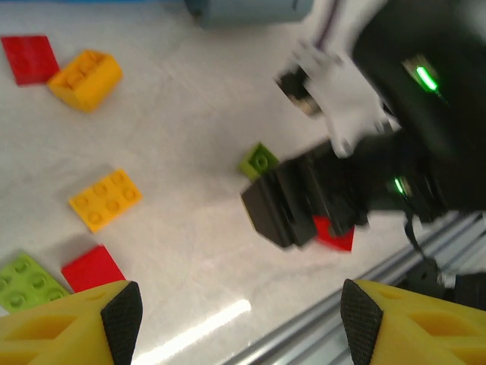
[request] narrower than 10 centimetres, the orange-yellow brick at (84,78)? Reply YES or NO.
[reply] YES
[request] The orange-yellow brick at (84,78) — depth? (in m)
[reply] 0.235
